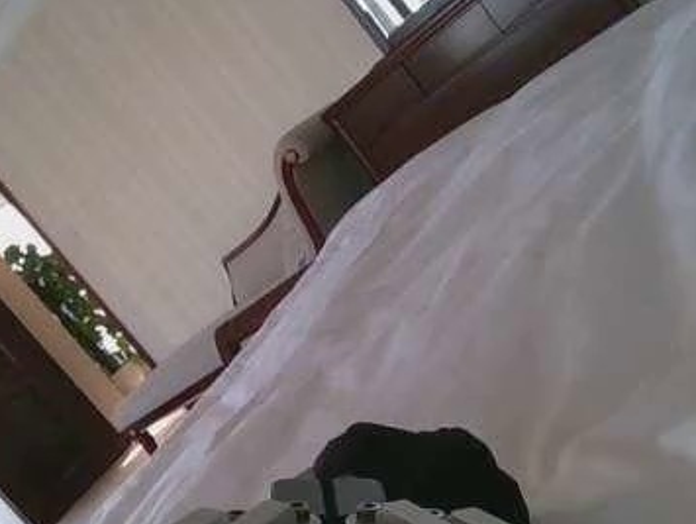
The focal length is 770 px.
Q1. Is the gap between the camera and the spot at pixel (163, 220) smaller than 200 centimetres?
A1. No.

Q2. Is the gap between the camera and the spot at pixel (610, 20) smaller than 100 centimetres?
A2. No.

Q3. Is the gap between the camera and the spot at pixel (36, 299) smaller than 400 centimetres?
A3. No.

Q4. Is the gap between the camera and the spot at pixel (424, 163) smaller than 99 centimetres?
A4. No.

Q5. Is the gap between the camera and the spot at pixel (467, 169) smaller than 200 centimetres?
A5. Yes.

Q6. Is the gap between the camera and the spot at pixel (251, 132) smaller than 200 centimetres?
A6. No.

